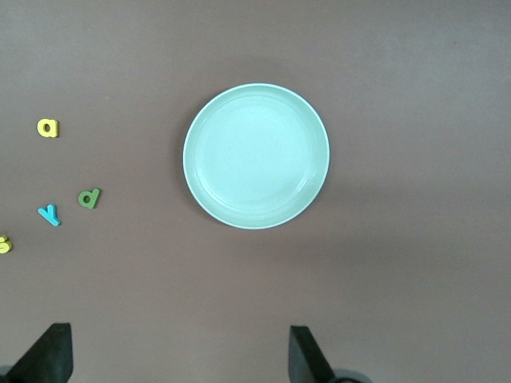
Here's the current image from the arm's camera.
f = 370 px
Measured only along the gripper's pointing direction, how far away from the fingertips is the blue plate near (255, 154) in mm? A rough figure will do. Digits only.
366
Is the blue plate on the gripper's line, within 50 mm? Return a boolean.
false
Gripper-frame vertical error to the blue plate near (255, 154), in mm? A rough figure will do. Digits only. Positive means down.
-81
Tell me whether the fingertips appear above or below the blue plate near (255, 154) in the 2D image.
below
